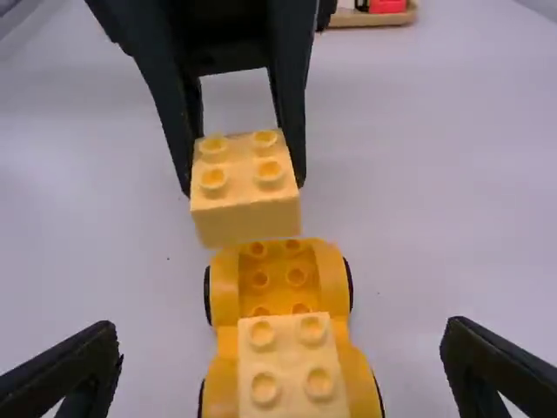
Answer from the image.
Input: Estimate the distance between the fingertips and the fixed block at (x=244, y=200). Measure in cm. No need to be exact.
Output: 4 centimetres
Input: How far do the fingertips need to slide left or right to match up with the dark wheel at (x=346, y=267) in cm? No need to be exact.
Output: right: 3 centimetres
Input: If the end effector travels 7.3 centimetres straight along where it's pointed, does it stop short of the dark wheel at (x=346, y=267)? Yes or no?
Output: no
